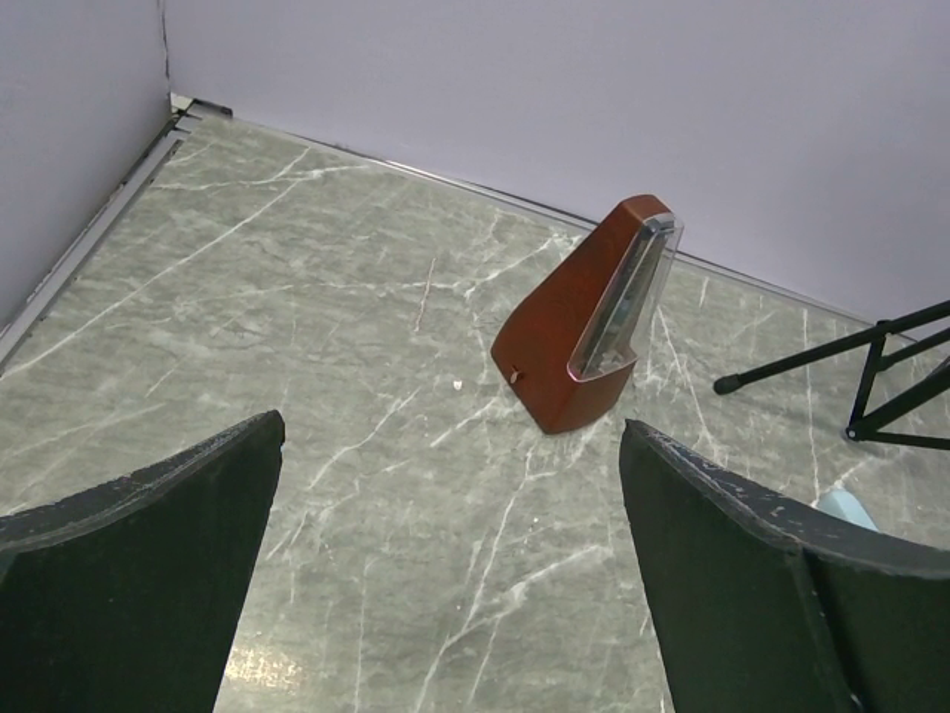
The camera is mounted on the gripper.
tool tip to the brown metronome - 33.1 centimeters.
